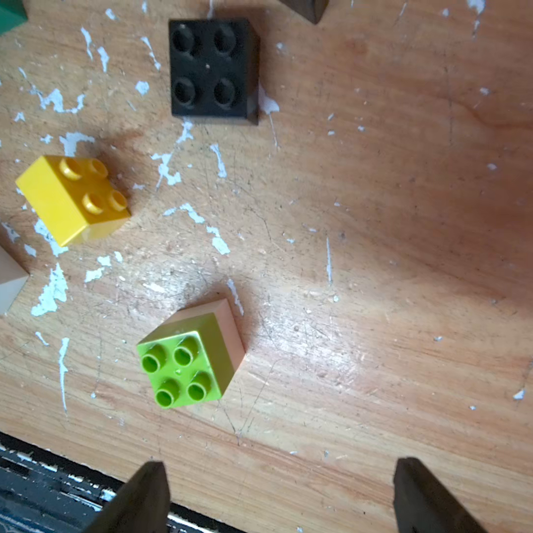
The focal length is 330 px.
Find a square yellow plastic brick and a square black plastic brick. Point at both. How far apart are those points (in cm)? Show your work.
Square yellow plastic brick: pixel (74, 197), depth: about 14.3 cm
Square black plastic brick: pixel (214, 70), depth: about 12.9 cm
Offset across the image: about 7.6 cm
Depth offset = 14.3 - 12.9 = 1.4 cm
Straight-line distance = sqrt(offset across the image^2 + depth offset^2) = sqrt(7.6^2 + 1.4^2) = 7.7 cm
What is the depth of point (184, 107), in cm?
13.5
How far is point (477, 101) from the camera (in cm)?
13.2
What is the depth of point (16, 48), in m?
0.16
